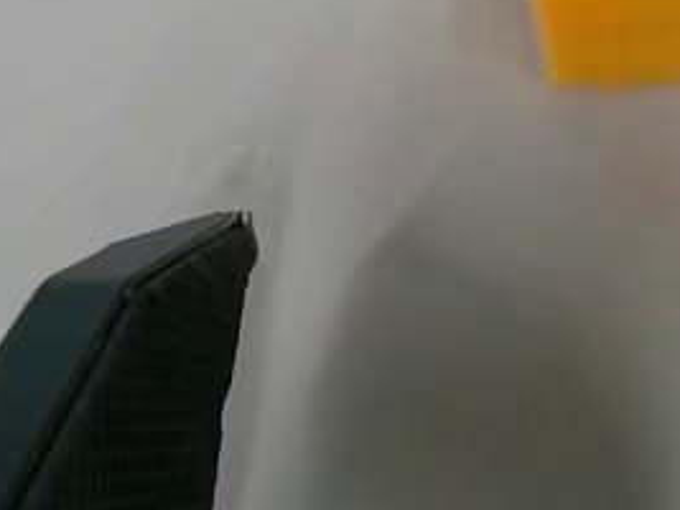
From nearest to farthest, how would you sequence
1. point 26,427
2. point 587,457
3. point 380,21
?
point 26,427 → point 587,457 → point 380,21

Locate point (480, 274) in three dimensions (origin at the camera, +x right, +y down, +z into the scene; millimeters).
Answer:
(15, 2, 110)

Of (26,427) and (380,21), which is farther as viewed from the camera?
(380,21)

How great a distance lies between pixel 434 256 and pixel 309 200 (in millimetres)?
18

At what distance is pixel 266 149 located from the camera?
128 mm

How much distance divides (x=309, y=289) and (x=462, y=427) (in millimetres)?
25

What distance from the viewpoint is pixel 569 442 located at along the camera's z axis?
0.097 meters

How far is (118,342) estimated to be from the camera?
0.238 ft

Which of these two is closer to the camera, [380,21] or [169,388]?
[169,388]

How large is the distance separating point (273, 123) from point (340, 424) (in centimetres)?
4.2

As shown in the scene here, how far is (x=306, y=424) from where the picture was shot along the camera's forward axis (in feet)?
0.350

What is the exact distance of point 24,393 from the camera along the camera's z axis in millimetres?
68

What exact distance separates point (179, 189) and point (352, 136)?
0.073 ft

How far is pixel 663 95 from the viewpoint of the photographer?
114 millimetres

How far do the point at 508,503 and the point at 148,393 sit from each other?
38mm

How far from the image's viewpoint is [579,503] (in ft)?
0.308

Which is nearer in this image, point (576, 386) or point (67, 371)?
point (67, 371)

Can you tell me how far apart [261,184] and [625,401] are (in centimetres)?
5.2

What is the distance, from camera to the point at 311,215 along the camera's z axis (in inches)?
4.75

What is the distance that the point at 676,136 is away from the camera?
11.1cm

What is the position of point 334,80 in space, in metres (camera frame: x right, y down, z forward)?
(0.000, -0.022, 0.130)

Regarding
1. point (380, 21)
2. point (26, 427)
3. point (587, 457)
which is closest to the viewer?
point (26, 427)

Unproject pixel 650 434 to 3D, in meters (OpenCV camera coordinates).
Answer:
(0.030, 0.018, 0.095)
